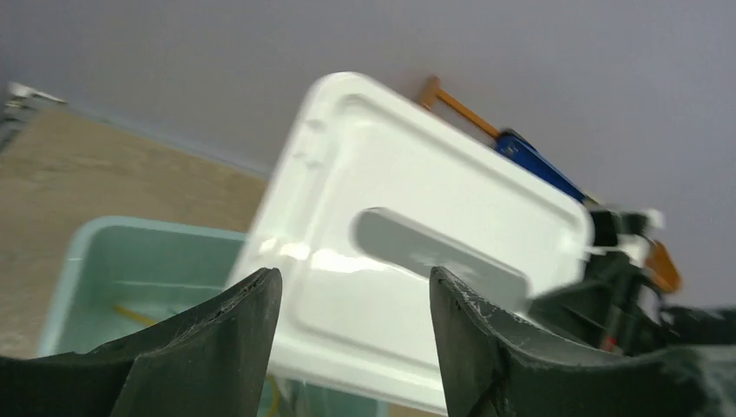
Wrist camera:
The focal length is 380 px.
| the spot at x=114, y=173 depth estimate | 20.8in |
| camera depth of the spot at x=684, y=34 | 21.1in |
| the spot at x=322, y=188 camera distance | 10.4in |
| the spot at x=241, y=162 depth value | 26.0in |
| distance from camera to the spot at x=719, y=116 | 25.4in |
